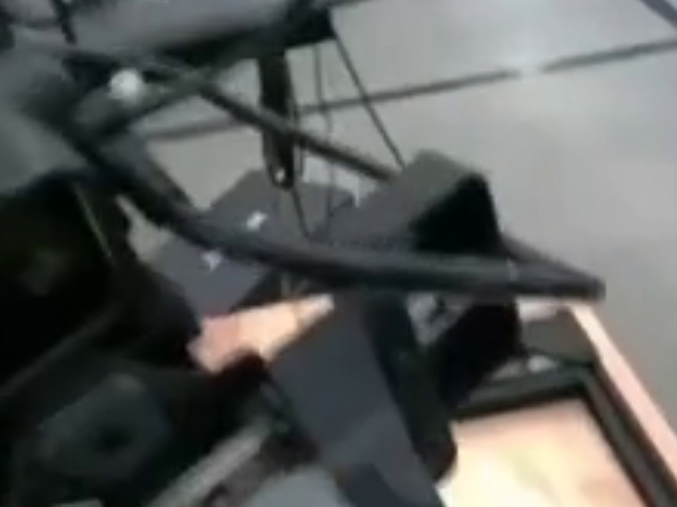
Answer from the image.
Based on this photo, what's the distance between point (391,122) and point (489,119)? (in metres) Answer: Approx. 0.294 metres
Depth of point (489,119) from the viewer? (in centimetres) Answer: Approx. 307.5 centimetres
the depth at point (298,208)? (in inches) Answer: Approx. 55.3 inches
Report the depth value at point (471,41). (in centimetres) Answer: Approx. 355.0 centimetres
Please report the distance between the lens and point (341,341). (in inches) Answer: Approx. 7.0 inches
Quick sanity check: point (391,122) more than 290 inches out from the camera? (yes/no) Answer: No
